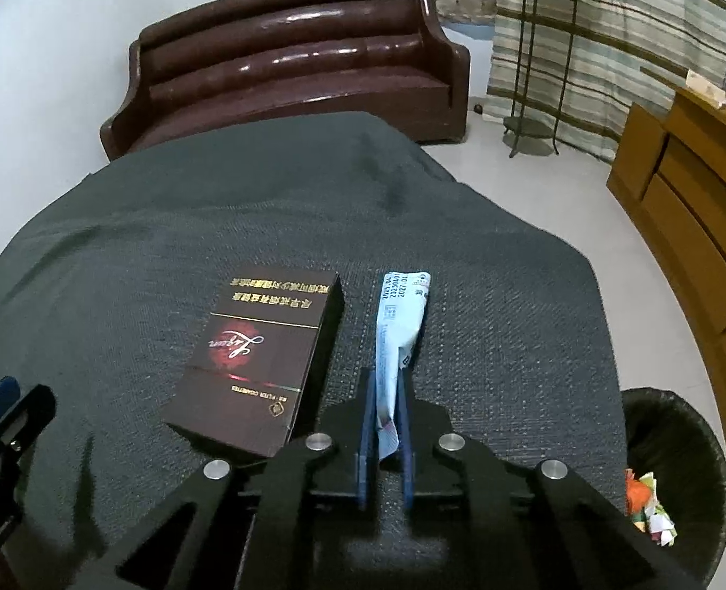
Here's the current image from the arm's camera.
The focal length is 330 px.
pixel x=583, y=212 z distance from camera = 1.112 m
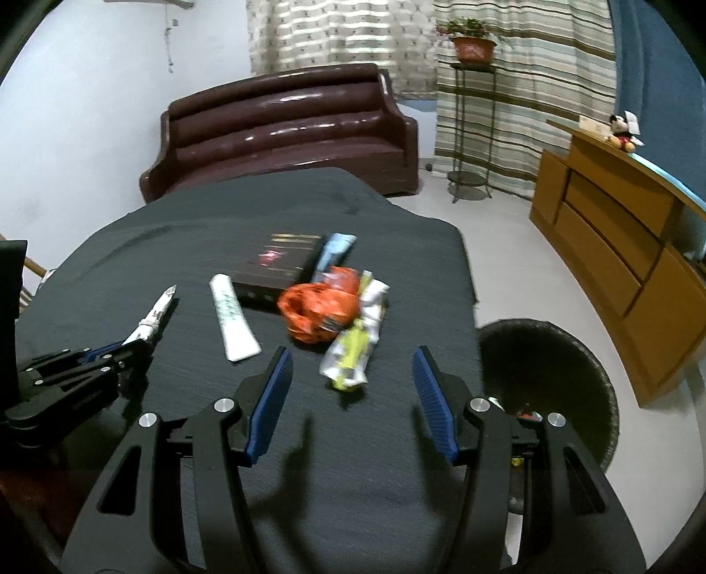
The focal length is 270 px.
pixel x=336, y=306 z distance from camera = 0.165 m
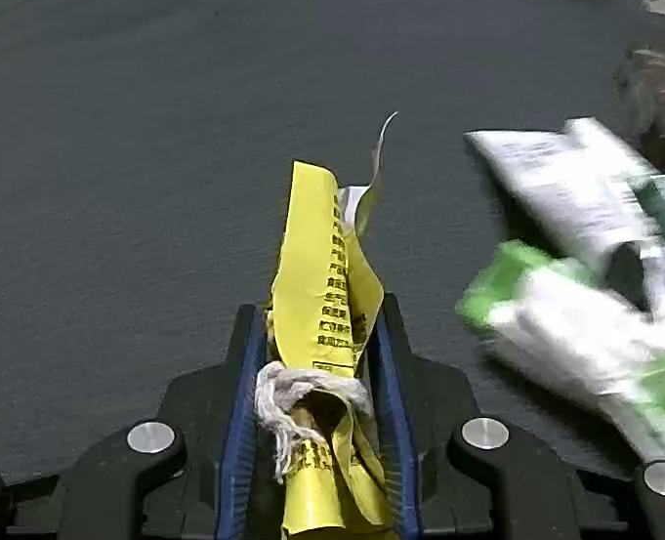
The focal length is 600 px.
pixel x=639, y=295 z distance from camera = 0.184 m
